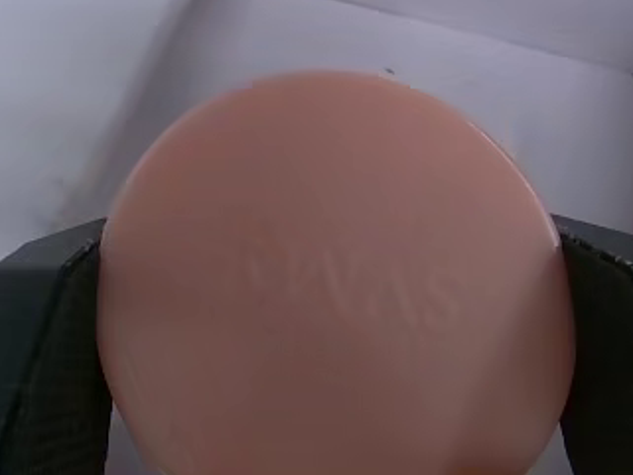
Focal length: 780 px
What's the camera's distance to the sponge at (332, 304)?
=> about 3.2 in
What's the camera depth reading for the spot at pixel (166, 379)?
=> about 3.1 in
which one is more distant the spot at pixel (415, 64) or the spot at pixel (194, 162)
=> the spot at pixel (415, 64)
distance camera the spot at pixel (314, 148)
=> about 3.3 in
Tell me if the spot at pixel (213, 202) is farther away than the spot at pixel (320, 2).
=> no
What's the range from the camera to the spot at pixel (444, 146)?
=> about 3.4 in
